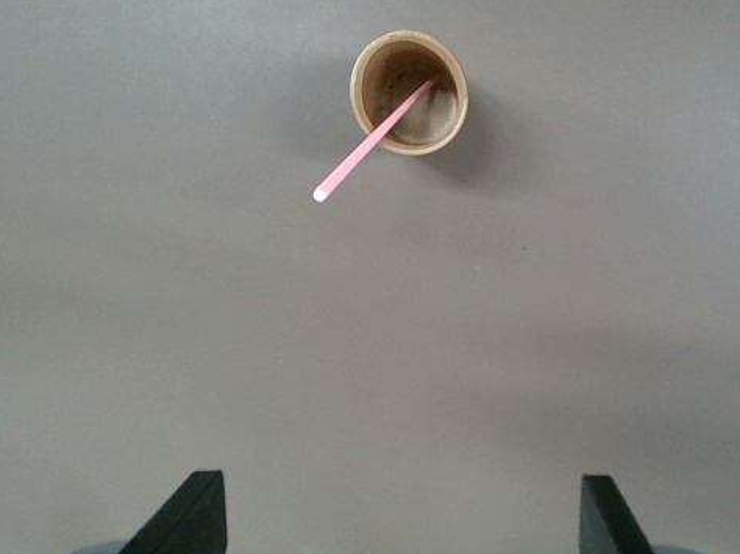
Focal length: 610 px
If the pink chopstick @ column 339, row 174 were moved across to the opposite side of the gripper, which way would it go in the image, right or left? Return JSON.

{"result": "right"}

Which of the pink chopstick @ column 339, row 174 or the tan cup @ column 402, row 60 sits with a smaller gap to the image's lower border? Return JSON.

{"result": "the pink chopstick"}

